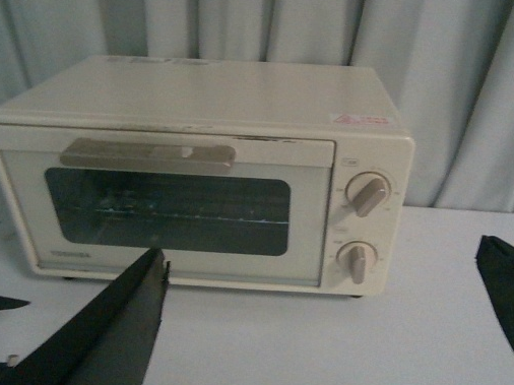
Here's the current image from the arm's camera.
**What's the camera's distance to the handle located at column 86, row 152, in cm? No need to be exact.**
Around 30 cm.

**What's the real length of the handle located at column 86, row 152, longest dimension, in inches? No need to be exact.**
Around 5 in.

